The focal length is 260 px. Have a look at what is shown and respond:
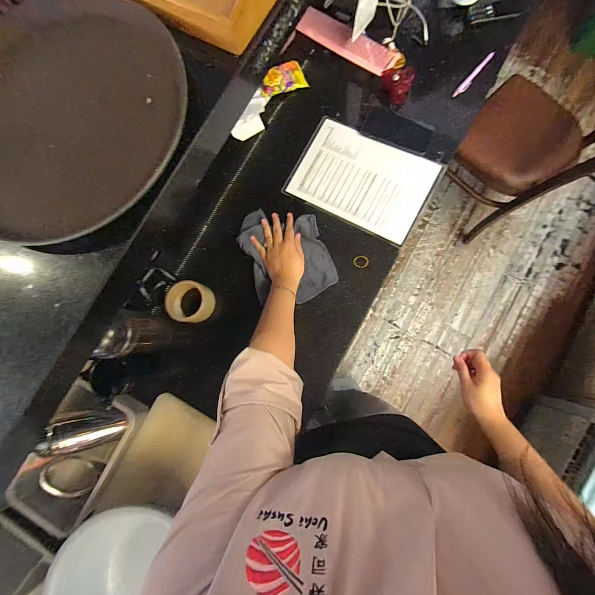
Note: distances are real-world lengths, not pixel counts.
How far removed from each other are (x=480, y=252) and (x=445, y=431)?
37.45 inches

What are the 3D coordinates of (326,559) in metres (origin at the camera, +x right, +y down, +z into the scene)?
(0.021, 0.188, 0.189)

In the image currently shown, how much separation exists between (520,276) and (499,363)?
48.0cm

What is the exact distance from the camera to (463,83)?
0.616 m

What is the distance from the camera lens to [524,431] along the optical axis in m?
1.176

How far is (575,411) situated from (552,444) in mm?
157

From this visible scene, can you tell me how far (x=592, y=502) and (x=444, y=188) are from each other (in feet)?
4.656

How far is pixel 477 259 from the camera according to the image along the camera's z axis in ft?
4.693

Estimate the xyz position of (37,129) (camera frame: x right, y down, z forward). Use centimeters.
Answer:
(-45.2, -29.2, 45.8)

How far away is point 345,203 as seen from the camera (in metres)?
0.624

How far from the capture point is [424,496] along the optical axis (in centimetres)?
22.7

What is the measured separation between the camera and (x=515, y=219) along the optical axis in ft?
4.644

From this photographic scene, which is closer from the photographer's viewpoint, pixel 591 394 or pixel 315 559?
pixel 315 559

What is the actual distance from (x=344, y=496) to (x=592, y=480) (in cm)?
130.9

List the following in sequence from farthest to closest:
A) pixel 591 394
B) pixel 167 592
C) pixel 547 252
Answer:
1. pixel 547 252
2. pixel 591 394
3. pixel 167 592

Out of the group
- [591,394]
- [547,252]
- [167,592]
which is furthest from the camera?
[547,252]

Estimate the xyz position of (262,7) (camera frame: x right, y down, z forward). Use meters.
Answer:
(-0.043, -0.360, 0.328)

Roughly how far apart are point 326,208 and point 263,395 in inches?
18.17

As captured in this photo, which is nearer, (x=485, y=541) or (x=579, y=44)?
(x=485, y=541)

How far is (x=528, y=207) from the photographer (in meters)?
1.415

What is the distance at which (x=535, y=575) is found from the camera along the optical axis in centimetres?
16.7

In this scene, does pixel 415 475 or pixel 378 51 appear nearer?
pixel 415 475

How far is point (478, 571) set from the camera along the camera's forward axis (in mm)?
174
